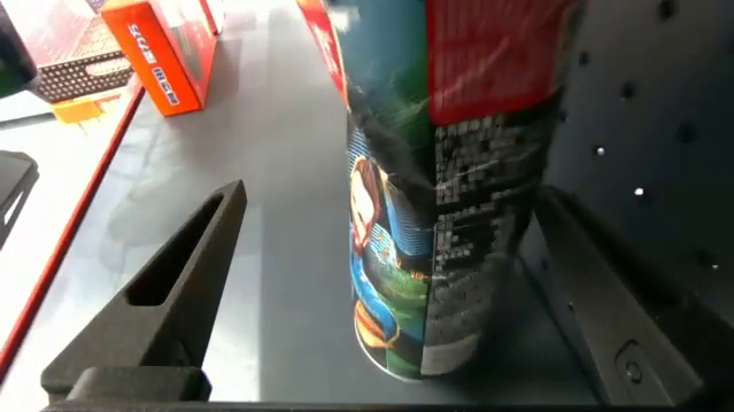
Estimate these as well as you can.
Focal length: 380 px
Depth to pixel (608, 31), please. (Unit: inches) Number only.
4.5
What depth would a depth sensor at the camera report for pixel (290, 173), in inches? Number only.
11.7
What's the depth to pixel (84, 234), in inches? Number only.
10.8
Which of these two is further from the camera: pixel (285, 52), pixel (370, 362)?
pixel (285, 52)
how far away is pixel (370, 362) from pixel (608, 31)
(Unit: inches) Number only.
6.8
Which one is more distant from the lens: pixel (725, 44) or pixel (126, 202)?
pixel (126, 202)
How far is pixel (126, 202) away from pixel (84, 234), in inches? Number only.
1.4
